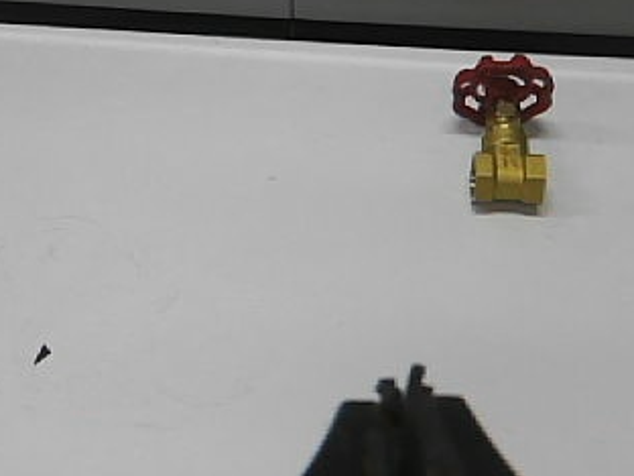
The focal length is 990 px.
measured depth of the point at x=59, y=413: 40 centimetres.
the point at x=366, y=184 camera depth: 49 centimetres.
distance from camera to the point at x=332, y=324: 43 centimetres.
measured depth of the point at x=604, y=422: 39 centimetres.
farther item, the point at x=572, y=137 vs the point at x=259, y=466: The point at x=572, y=137.
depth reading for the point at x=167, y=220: 47 centimetres.
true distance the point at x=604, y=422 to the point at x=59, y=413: 21 centimetres.
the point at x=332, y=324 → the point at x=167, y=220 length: 10 centimetres.
